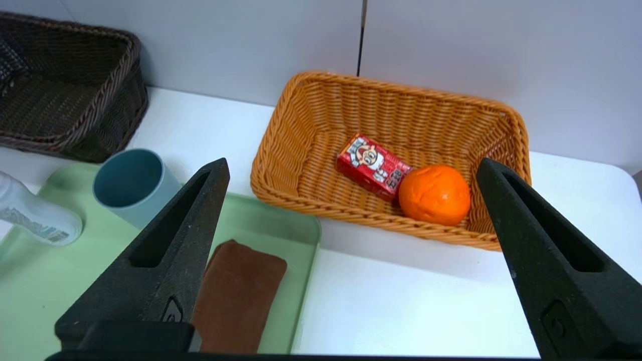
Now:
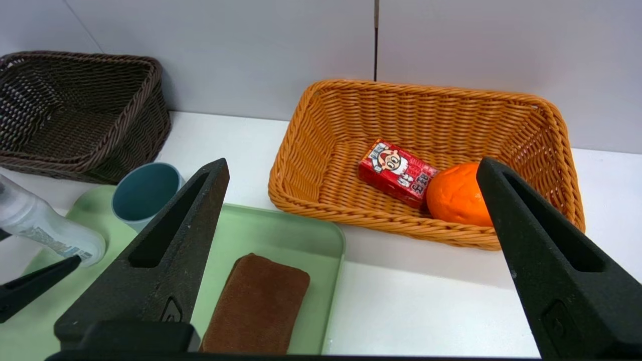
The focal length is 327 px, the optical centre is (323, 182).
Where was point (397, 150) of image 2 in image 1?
[375, 145]
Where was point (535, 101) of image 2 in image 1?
[504, 109]
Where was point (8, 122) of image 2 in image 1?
out of view
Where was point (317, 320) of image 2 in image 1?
[292, 302]
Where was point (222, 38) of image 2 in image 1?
[206, 20]
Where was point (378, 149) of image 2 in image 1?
[357, 143]
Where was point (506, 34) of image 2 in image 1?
[484, 46]
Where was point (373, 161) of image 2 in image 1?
[351, 155]
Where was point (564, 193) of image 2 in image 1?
hidden
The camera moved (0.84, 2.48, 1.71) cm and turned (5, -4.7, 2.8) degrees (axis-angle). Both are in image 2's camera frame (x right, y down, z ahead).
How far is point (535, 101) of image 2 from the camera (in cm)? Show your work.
Match in image 1: (504, 109)
Lens distortion: small
With the camera's turn undone = (504, 109) rotated by (-5, 4.7, -2.8) degrees = (534, 126)
Shift in y = 126 - 101 = 25 px
Pixels from centre = 126 - 182 = -56 px
Depth = (focal length * move down - pixels from centre * move ahead) / shift = (327 * 2.48 - (-56) * 1.71) / 25 = (810.96 - (-95.76)) / 25 = 906.72 / 25 = 36.3 cm
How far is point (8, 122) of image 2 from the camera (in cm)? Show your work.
Match in image 1: out of view, so can't triangulate
Estimated depth ≈ 50.9 cm
